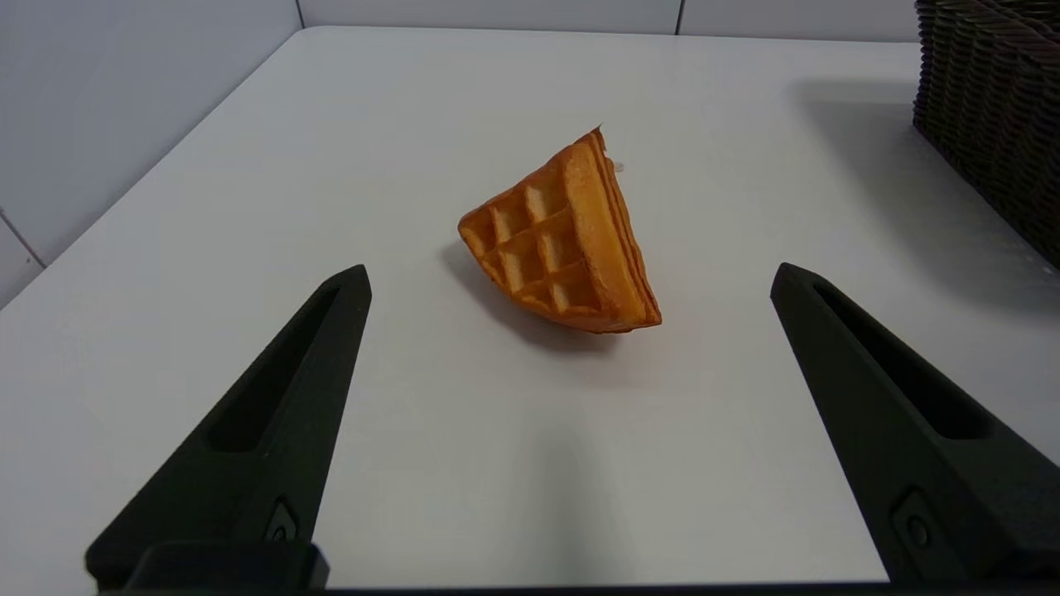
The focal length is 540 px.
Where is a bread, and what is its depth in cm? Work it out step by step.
Location: (567, 240)
Opposite edges: (483, 271), (631, 224)
Apparent span = sqrt((631 - 483)^2 + (271 - 224)^2) = 155 px
Physical span: about 7.0 cm
Depth = focal length * physical span / apparent span = 540 * 7.0 / 155 = 24.4 cm
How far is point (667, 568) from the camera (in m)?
0.170
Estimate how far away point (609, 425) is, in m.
0.214
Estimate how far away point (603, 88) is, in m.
0.466
